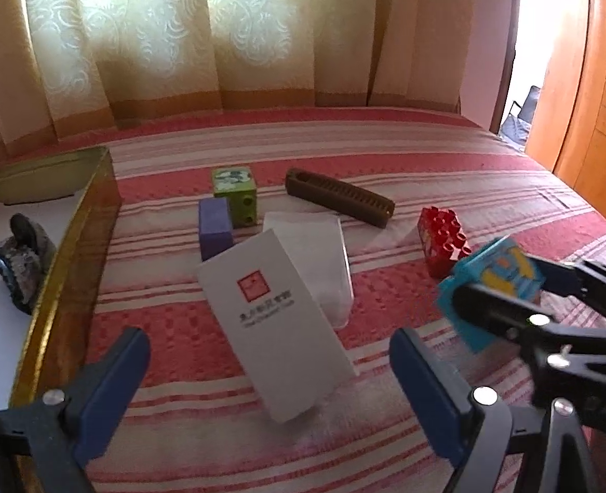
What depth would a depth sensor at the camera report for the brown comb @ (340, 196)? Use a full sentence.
The camera is separated from the brown comb @ (340, 196) by 25.5 cm.
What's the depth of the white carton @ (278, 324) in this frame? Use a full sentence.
The white carton @ (278, 324) lies at roughly 12.6 cm from the camera.
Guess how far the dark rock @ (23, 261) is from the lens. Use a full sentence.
The dark rock @ (23, 261) appears at a camera distance of 13.5 cm.
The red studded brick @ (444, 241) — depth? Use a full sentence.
From the lens, the red studded brick @ (444, 241) is about 21.7 cm away.
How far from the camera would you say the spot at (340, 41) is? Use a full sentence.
In camera coordinates, the spot at (340, 41) has a depth of 42.6 cm.
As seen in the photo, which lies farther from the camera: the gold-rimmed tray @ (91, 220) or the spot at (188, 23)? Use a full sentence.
Out of the gold-rimmed tray @ (91, 220) and the spot at (188, 23), the one further from the camera is the spot at (188, 23).
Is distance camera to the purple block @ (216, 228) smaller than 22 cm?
yes
